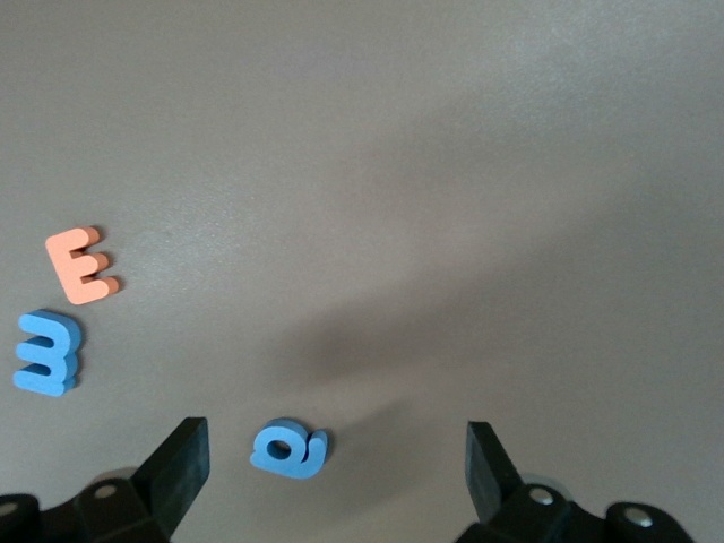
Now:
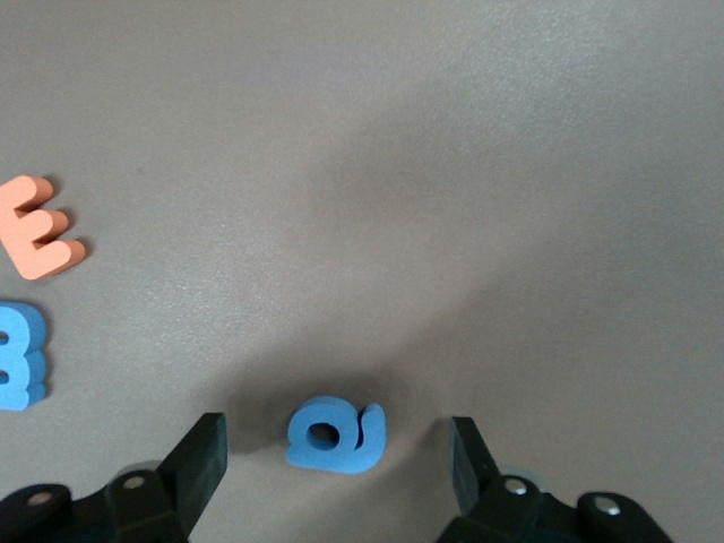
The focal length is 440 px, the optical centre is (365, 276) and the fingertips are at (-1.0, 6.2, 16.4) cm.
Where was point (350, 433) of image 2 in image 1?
[299, 450]
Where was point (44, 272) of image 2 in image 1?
[86, 300]
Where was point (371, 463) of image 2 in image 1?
[312, 473]
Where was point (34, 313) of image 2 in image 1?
[74, 327]
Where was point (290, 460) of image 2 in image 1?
[253, 463]
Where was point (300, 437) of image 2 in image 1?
[262, 448]
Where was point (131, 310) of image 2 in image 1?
[150, 333]
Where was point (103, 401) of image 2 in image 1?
[119, 396]
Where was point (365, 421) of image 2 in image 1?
[311, 443]
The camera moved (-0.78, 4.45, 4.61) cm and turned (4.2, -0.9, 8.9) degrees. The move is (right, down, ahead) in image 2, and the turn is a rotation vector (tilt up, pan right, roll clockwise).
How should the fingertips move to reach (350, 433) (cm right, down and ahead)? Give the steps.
Match in image 1: (299, 450)
Lens distortion: small
Without the rotation = (299, 450) rotated by (-4.2, 0.9, -8.9) degrees = (335, 496)
Shift in y = 496 - 433 = 63 px
Pixels from centre = 496 - 276 = 220 px
Depth = (focal length * move down - pixels from centre * move ahead) / shift = (440 * 4.45 - 220 * 4.61) / 63 = (1958 - 1014.2) / 63 = 943.8 / 63 = 15.0 cm
Right of the camera = (x - centre x) * depth / focal length = (350 - 365) * 15.0 / 440 = -0.5 cm
Down from the camera = (y - centre y) * depth / focal length = (433 - 276) * 15.0 / 440 = 5.4 cm
Offset = (right, down, depth) - fingertips = (-0.5, 5.4, 15.0) - (-1.0, 6.2, 16.4) = (0.5, -0.8, -1.4) cm
Between the fingers? yes
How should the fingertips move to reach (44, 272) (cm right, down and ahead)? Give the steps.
Match in image 1: (86, 300)
Lens distortion: small
Without the rotation = (86, 300) rotated by (-4.2, 0.9, -8.9) degrees = (102, 375)
Shift in y = 375 - 272 = 103 px
Pixels from centre = 375 - 276 = 99 px
Depth = (focal length * move down - pixels from centre * move ahead) / shift = (440 * 4.45 - 99 * 4.61) / 103 = (1958 - 456.39) / 103 = 1501.61 / 103 = 14.6 cm
Right of the camera ≈ -10.8 cm
Down from the camera ≈ -0.1 cm
Offset = (right, down, depth) - fingertips = (-10.8, -0.1, 14.6) - (-1.0, 6.2, 16.4) = (-9.8, -6.3, -1.8) cm
Between the fingers? no
